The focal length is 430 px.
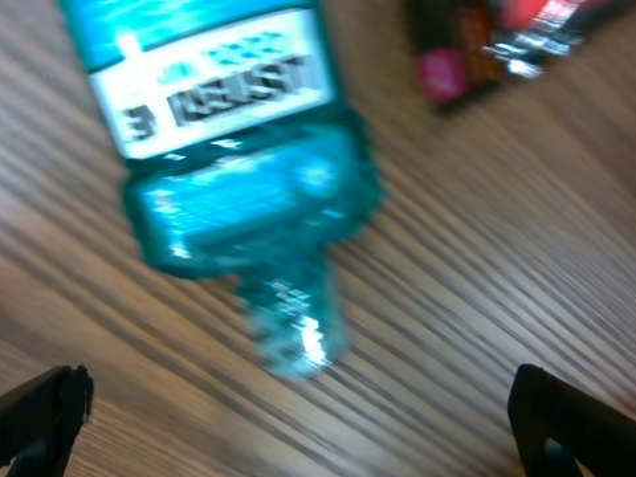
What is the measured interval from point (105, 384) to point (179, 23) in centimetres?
14.1

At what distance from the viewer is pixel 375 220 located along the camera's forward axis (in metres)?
0.162

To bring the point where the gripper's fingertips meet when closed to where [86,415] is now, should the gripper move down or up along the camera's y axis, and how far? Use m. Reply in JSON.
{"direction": "down", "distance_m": 0.040}

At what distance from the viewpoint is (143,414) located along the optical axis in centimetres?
17.5

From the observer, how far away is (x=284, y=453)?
186 millimetres

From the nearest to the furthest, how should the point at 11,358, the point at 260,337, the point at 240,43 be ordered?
the point at 240,43 → the point at 260,337 → the point at 11,358

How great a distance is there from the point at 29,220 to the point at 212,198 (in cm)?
8.3

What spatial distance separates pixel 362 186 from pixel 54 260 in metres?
0.117

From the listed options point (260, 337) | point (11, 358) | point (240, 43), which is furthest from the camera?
point (11, 358)

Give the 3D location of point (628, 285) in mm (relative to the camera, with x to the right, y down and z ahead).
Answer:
(126, 19, 179)

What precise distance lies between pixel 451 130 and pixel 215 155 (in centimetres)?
8.7

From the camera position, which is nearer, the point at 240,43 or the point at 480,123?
the point at 240,43

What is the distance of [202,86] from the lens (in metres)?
0.110

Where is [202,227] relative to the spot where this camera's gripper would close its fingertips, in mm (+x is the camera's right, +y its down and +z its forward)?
(-26, -37, 23)

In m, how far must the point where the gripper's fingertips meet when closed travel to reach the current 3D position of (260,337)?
0.044

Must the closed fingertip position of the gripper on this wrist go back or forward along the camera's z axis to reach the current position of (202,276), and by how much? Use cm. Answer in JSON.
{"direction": "forward", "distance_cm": 3.2}

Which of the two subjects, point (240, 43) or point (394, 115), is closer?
point (240, 43)

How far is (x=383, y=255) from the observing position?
166mm

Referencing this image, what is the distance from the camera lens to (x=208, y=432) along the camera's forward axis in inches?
7.09

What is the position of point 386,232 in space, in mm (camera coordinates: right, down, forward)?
(25, -2, 164)

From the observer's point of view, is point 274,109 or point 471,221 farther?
point 471,221

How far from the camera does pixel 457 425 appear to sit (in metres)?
0.190

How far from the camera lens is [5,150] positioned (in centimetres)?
14.3

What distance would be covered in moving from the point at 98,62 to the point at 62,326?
0.344ft

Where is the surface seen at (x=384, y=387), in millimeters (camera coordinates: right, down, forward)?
(28, 63, 182)

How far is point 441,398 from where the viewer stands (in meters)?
0.185

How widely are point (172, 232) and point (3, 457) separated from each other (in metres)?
0.064
